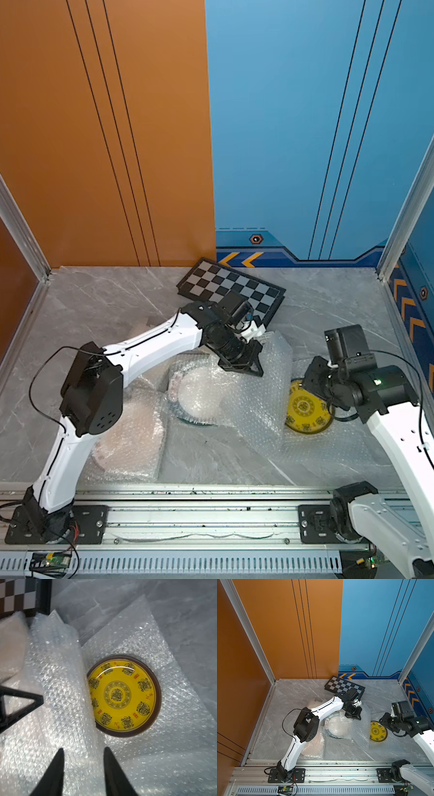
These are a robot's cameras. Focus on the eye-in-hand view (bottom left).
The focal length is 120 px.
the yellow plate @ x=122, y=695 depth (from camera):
27 cm
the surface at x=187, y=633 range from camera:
24 cm
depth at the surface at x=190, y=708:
25 cm
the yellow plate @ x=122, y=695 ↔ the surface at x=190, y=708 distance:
12 cm
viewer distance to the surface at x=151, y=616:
25 cm
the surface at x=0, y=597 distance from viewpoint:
29 cm
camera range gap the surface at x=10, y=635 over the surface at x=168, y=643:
4 cm
